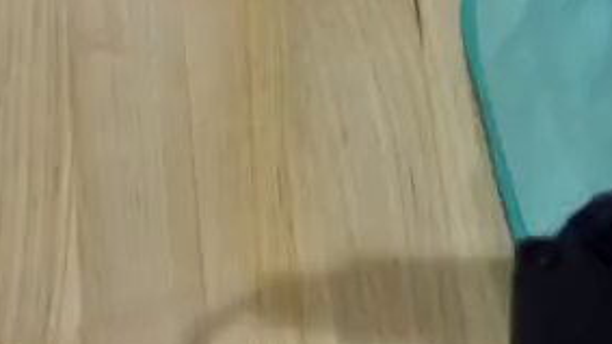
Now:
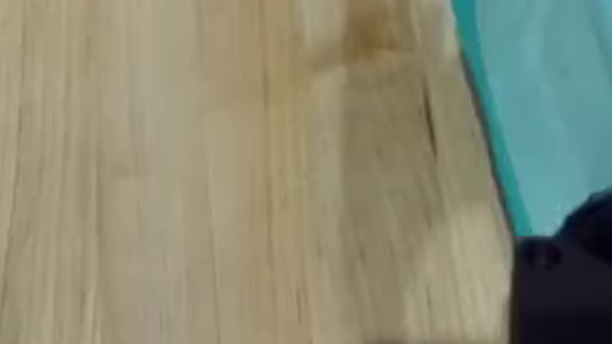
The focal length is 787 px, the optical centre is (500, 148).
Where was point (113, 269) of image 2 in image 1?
[88, 144]
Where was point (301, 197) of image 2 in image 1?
[282, 77]
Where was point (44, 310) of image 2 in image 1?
[17, 183]
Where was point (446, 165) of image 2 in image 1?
[432, 48]
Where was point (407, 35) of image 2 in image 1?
out of view
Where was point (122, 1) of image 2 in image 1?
out of view
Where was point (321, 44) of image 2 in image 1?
out of view
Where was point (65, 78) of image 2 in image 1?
out of view
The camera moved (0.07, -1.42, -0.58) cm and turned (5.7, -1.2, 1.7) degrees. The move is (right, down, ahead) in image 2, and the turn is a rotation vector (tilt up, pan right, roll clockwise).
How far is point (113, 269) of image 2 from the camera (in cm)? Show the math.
Match in image 1: (88, 144)
Lens distortion: small
Corrected for the turn = (88, 144) rotated by (-5.7, 1.2, -1.7) degrees = (108, 234)
Disparity in y = 234 - 269 = -35 px
Pixels from centre = 234 - 148 = 86 px
Depth = (focal length * move down - pixels from centre * move ahead) / disparity = (787 * (-1.42) - 86 * (-0.58)) / (-35) = (-1117.54 - (-49.88)) / (-35) = -1067.66 / (-35) = 30.5 cm
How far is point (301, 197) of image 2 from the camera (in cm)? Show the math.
Match in image 1: (282, 77)
Lens distortion: small
Corrected for the turn = (282, 77) rotated by (-5.7, 1.2, -1.7) degrees = (300, 162)
Disparity in y = 162 - 197 = -35 px
Pixels from centre = 162 - 148 = 14 px
Depth = (focal length * move down - pixels from centre * move ahead) / disparity = (787 * (-1.42) - 14 * (-0.58)) / (-35) = (-1117.54 - (-8.12)) / (-35) = -1109.42 / (-35) = 31.7 cm
